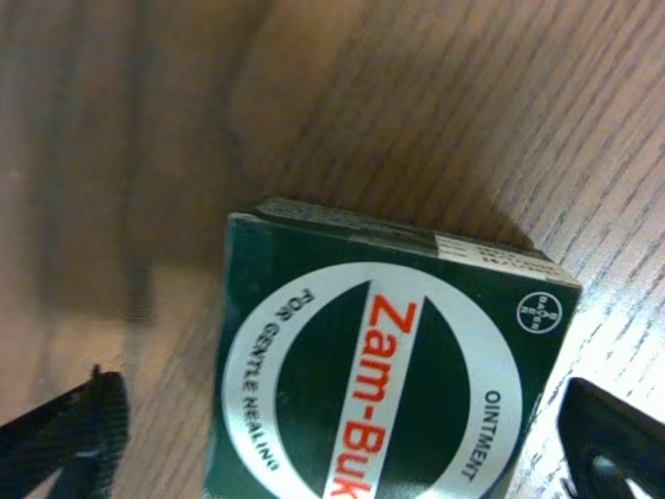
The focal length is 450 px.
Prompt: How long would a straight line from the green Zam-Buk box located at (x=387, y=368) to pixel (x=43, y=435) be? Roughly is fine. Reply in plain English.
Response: The distance is about 0.06 m.

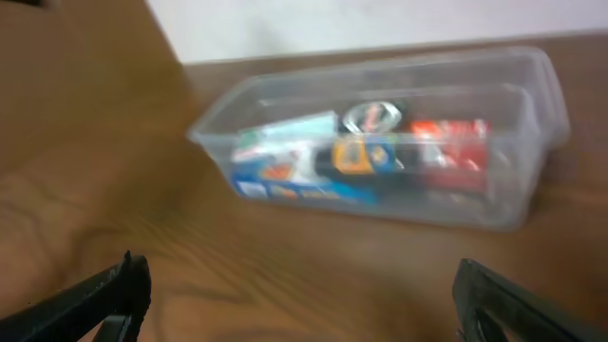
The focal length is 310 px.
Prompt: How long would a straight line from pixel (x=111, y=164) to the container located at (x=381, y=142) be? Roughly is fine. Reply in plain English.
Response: The distance is about 0.52 m.

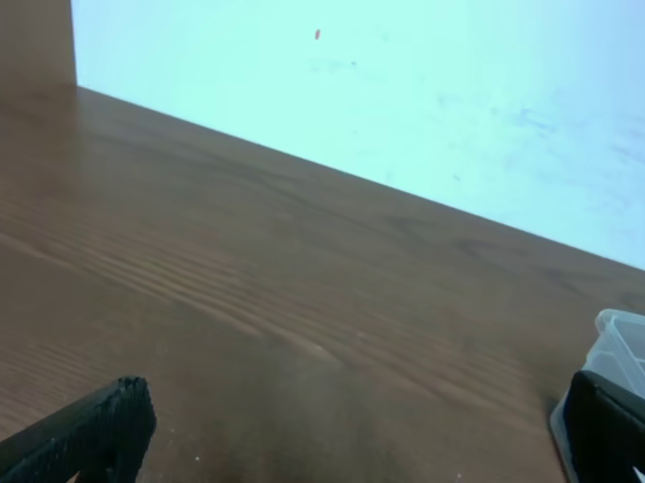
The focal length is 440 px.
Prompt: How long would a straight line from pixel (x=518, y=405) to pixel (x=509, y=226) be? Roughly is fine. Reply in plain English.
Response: The distance is about 0.33 m.

